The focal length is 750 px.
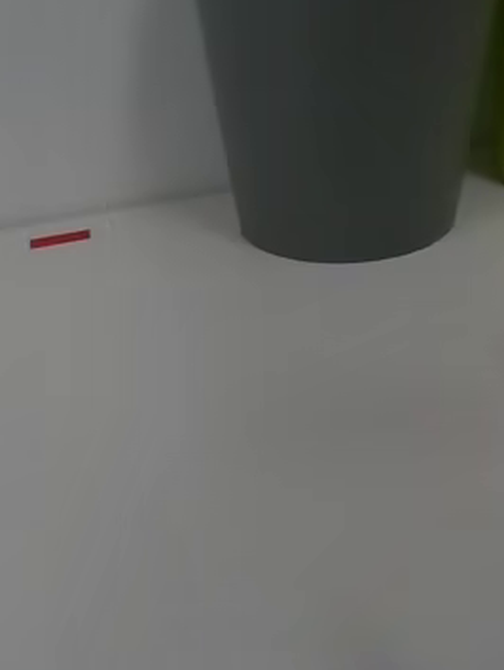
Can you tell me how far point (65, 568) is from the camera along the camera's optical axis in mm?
279

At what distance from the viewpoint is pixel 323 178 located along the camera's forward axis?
0.469 m

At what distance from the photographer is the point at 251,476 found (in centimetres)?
32.0

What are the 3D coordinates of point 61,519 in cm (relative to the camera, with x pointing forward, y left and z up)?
(30.5, 8.0, -7.7)

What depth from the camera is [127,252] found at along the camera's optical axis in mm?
542

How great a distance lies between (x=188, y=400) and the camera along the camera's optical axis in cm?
37.5

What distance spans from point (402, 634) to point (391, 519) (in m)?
0.058

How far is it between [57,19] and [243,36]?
176 millimetres

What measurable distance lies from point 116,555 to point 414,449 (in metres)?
0.137

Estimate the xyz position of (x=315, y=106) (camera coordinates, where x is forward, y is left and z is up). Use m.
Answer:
(0.446, -0.037, 0.131)

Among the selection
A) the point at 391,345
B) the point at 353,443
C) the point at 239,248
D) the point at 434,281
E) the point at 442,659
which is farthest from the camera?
the point at 239,248

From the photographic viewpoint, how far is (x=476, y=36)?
0.452 m

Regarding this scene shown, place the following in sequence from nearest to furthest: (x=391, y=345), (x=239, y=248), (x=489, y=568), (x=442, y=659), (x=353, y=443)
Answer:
(x=442, y=659)
(x=489, y=568)
(x=353, y=443)
(x=391, y=345)
(x=239, y=248)

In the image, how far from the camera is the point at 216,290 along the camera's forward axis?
0.480 meters

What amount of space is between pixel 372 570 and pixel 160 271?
0.978 feet

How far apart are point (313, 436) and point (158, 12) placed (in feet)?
1.206

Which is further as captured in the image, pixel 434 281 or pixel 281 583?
pixel 434 281

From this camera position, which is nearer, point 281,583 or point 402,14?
point 281,583

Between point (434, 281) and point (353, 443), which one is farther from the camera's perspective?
point (434, 281)

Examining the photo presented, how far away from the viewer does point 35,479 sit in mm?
330

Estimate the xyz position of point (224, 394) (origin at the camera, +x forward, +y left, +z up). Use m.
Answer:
(0.378, 0.014, -0.031)

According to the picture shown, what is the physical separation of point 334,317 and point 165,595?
0.718 feet

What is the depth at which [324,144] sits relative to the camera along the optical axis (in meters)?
0.457
